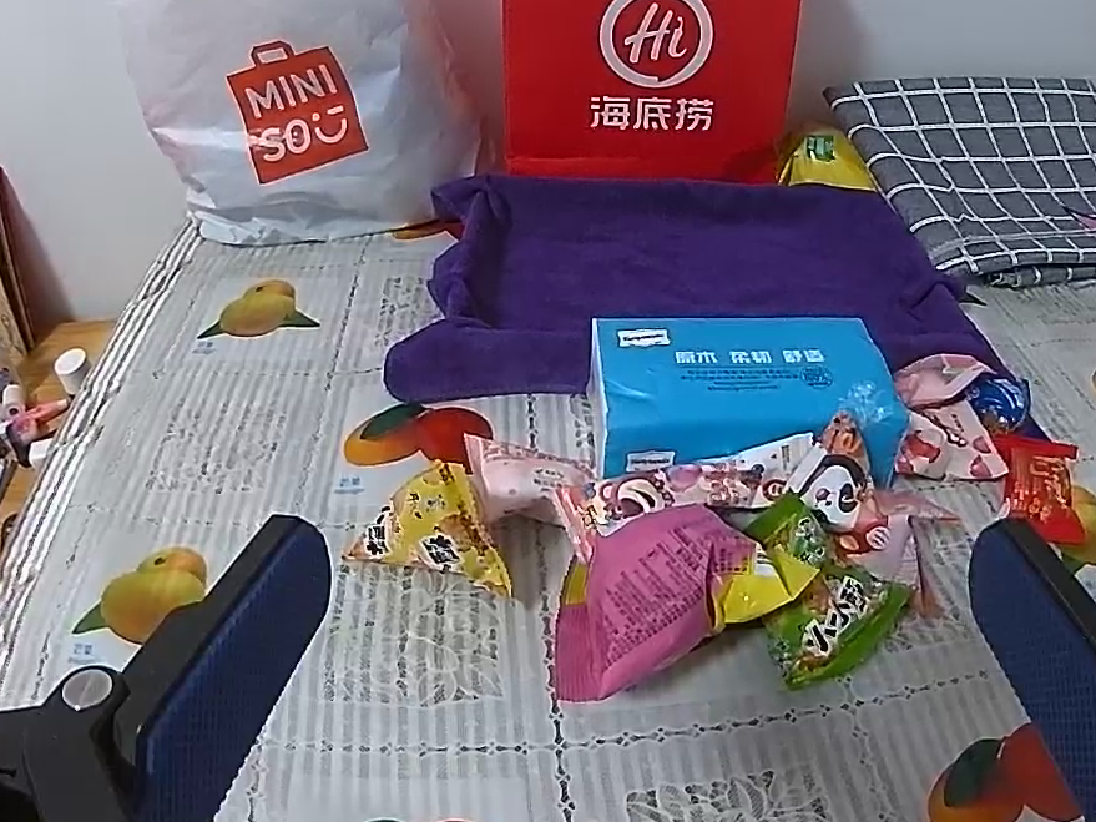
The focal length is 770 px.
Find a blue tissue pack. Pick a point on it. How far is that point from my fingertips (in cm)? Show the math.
Where the fingertips would meet: pixel (648, 504), depth ≈ 13.1 cm
Blue tissue pack: pixel (741, 393), depth ≈ 36.7 cm
Forward = object depth - fingertip depth = 36.7 - 13.1 = 23.6 cm
Right of the fingertips ≈ 4.4 cm
Down from the fingertips ≈ 0.8 cm
Total distance = sqrt(forward^2 + right^2 + down^2) = sqrt(23.6^2 + 4.4^2 + 0.8^2) = 24.0 cm
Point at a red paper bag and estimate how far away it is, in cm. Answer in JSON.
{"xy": [653, 25], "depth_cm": 54.1}
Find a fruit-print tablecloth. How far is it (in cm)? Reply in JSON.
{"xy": [541, 811], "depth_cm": 24.2}
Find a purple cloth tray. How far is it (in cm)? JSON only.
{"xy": [678, 262], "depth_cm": 56.7}
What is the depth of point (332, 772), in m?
0.24
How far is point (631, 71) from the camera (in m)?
0.56
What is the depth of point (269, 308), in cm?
48.6
